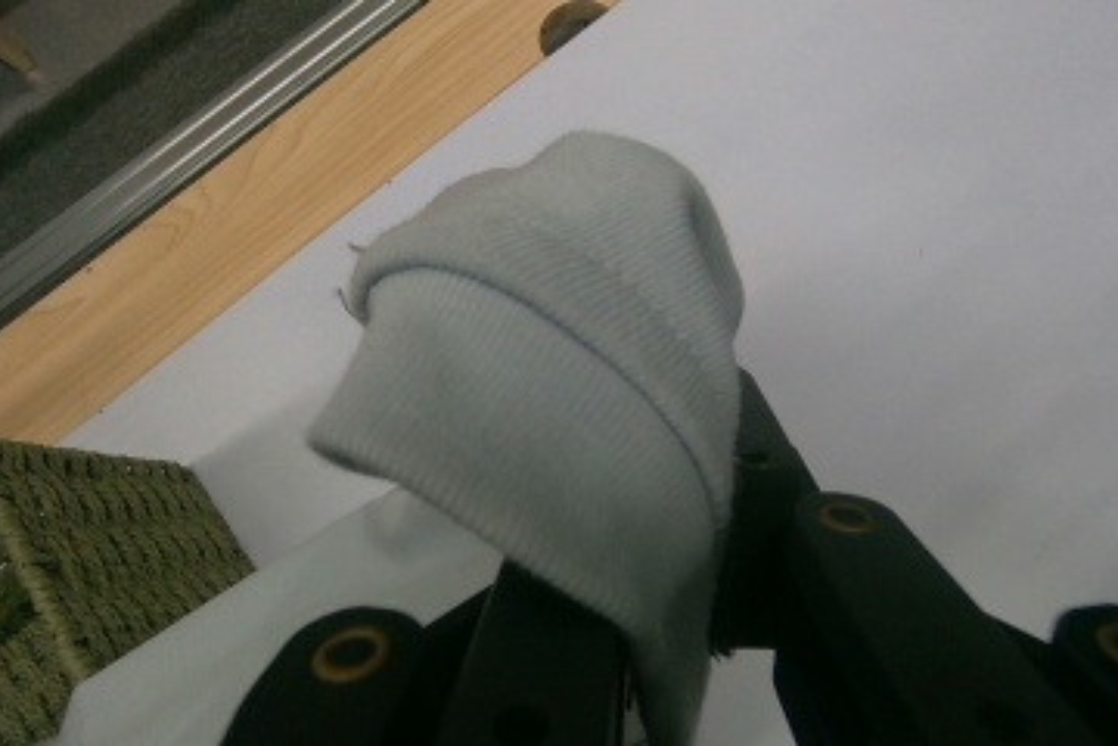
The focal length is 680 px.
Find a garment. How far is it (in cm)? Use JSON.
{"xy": [535, 396], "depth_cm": 6.9}
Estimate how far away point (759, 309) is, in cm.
34.1
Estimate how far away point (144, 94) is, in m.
1.109
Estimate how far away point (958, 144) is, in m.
0.350
